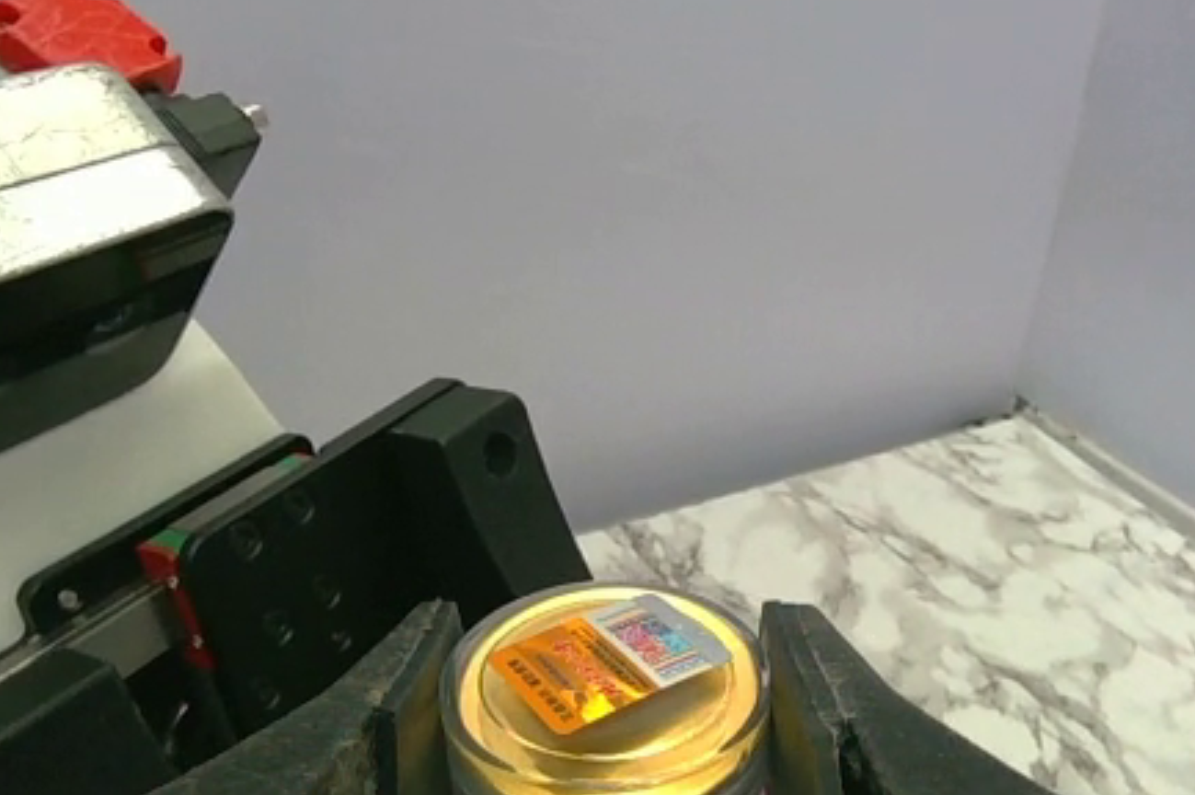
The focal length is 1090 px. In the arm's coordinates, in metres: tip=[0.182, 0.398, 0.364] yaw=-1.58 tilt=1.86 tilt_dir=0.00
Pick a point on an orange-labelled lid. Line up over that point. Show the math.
Orange-labelled lid: at (605, 685)
Spot straight below the gripper: (615, 624)
Error right in the picture ≈ -0.001 m
Error up in the picture ≈ -0.019 m
Picture right, in the arm's axes = (cos(yaw), sin(yaw)) = (cos(-1.58), sin(-1.58)) = (-0.009, -1.000)
Picture up, in the arm's axes = (-sin(yaw), cos(yaw)) = (1.000, -0.009)
Move = error right × picture right + error up × picture up = -0.001 × (-0.009, -1.000) + (-0.019) × (1.000, -0.009) = (-0.019, 0.001) m
Goal = tip + move = (0.182, 0.398) + (-0.019, 0.001) = (0.163, 0.399) m
Distance to move = √((-0.019)² + 0.001²) = 0.019 m
Lined up already (within 0.02 m)? 0.019 < 0.02, so yes
